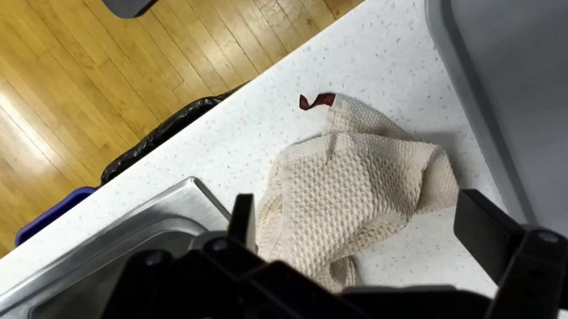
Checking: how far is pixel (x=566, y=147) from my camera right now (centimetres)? 30.2
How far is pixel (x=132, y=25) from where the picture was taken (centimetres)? 123.1
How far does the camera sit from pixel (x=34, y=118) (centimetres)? 145.5
